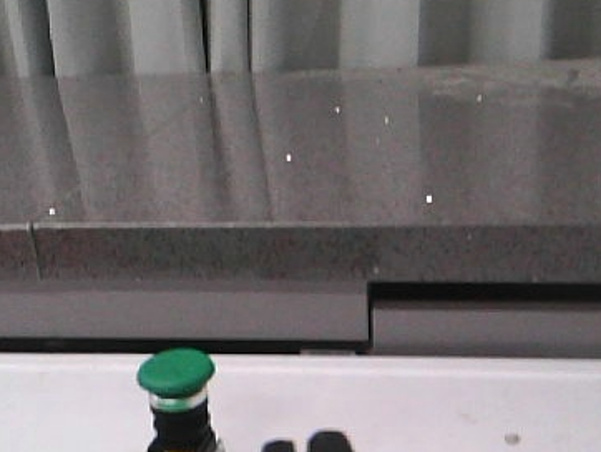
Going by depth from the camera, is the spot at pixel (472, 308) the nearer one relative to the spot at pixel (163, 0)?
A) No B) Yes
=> B) Yes
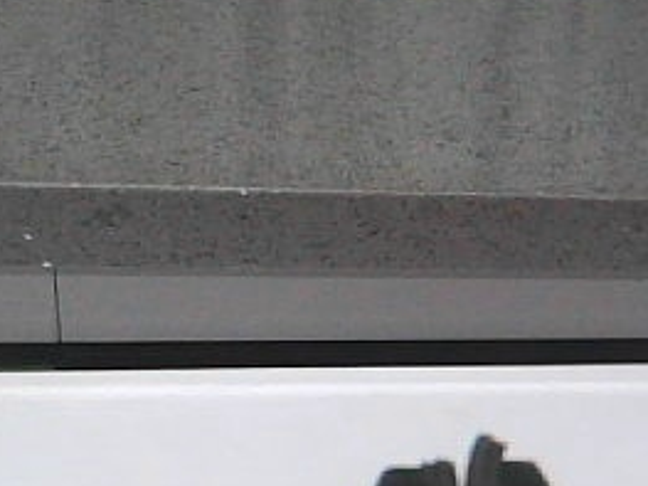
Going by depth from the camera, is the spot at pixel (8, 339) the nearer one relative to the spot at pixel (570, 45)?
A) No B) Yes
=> B) Yes
